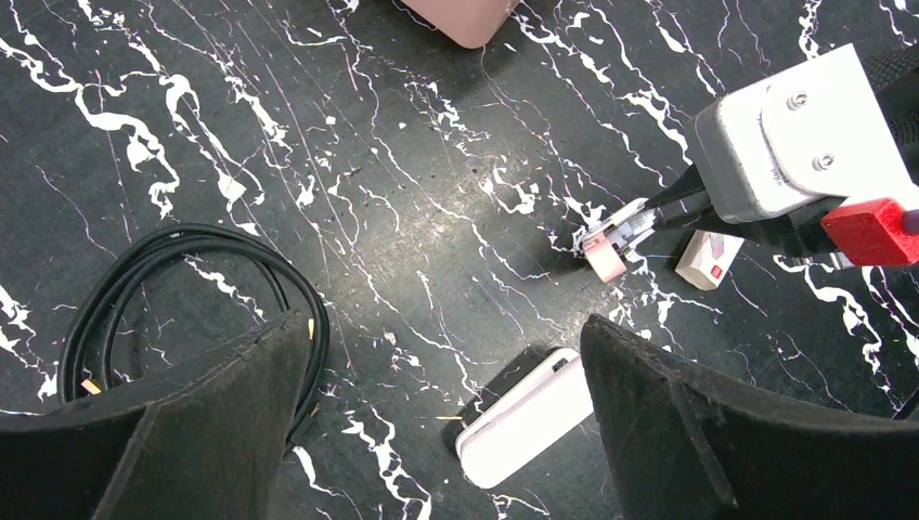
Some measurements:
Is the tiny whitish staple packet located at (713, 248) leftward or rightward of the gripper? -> right
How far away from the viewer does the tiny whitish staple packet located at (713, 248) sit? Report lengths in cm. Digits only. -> 33.1
